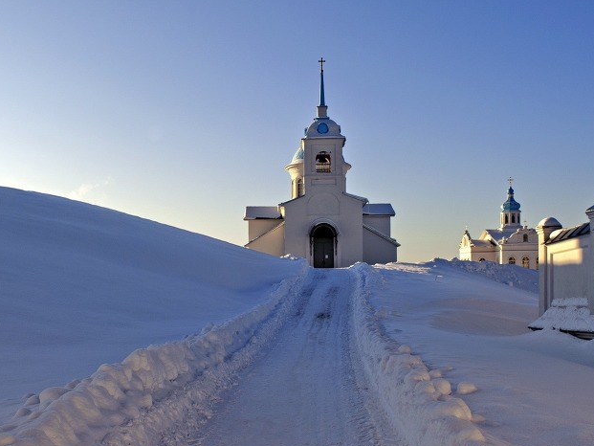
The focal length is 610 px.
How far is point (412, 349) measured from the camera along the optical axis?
1042 centimetres

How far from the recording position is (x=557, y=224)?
16.2 metres

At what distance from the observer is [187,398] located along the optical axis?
759cm

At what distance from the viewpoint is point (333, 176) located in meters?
42.8

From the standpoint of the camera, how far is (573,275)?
1459cm

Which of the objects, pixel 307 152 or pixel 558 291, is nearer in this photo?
pixel 558 291

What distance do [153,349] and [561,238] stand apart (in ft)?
36.1

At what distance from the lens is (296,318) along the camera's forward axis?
16.9 m

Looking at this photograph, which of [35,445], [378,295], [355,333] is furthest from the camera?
[378,295]

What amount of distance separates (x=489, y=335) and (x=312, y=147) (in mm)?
29643

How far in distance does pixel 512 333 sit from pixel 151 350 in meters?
11.7

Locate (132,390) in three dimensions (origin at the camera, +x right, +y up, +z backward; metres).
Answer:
(-1.91, -1.95, -7.01)

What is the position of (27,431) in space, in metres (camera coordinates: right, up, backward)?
(-2.21, -1.70, -4.88)

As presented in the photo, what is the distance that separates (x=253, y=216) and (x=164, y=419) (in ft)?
141

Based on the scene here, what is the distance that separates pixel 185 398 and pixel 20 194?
2276 centimetres

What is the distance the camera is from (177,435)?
6.43 metres

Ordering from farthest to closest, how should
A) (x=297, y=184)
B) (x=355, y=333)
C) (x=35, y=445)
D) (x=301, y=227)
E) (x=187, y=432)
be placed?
(x=297, y=184), (x=301, y=227), (x=355, y=333), (x=187, y=432), (x=35, y=445)

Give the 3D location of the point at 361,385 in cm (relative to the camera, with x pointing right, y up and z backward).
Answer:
(93, -236, -902)

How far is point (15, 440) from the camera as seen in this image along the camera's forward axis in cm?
465

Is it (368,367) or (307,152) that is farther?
(307,152)

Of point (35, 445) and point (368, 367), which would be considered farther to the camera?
point (368, 367)

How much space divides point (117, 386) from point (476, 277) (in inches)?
1175

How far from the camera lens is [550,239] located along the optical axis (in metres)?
16.1
